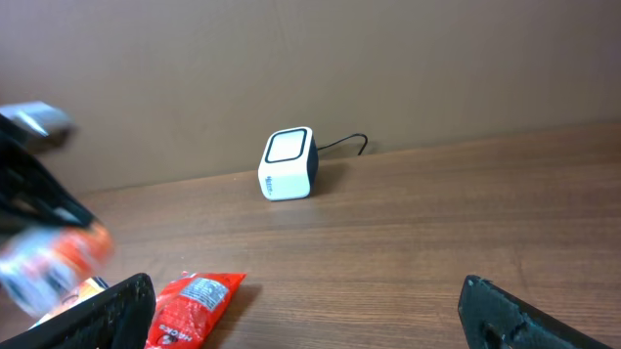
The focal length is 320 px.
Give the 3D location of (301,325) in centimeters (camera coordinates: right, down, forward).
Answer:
(-0.9, 14.8, 31.1)

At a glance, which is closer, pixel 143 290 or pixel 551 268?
pixel 143 290

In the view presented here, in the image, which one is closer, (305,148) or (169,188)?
(305,148)

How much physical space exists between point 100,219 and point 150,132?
22.1cm

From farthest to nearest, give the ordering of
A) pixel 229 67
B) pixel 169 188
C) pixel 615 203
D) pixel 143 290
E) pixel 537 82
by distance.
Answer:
pixel 169 188, pixel 229 67, pixel 537 82, pixel 615 203, pixel 143 290

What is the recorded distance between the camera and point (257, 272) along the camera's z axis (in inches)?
15.66

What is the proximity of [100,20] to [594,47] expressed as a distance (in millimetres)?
870

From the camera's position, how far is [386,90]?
0.570 meters

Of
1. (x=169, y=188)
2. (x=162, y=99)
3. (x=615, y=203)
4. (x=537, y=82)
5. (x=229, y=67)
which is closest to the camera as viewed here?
(x=615, y=203)

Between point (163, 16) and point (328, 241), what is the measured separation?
527mm

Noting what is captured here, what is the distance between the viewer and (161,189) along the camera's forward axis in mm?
754

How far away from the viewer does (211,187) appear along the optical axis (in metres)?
0.685

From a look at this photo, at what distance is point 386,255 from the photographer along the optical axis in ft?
1.202

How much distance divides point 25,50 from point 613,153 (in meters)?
1.117

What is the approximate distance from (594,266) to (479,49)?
35.7cm

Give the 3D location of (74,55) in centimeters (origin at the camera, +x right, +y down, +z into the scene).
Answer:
(-51.8, -26.2, 68.2)

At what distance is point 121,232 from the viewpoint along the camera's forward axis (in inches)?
23.74

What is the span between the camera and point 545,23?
47.0 centimetres

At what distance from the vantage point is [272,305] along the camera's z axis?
344 millimetres

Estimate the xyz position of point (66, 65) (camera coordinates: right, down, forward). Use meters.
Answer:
(-0.552, -0.245, 0.702)

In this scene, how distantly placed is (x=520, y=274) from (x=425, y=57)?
14.57 inches

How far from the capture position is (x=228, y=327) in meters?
0.331

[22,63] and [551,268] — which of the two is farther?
[22,63]
